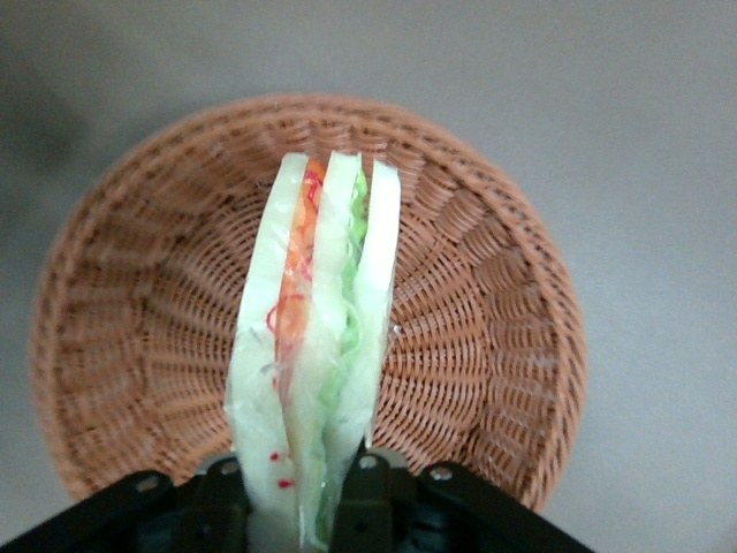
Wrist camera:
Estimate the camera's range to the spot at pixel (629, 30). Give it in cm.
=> About 26.5 cm
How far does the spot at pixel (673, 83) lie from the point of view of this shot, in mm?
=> About 269 mm
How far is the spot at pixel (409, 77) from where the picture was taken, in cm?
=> About 26.7 cm
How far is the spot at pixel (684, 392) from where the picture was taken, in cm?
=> About 29.5 cm
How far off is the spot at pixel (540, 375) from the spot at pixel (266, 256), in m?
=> About 0.181 m
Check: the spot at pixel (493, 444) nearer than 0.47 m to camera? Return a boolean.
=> True
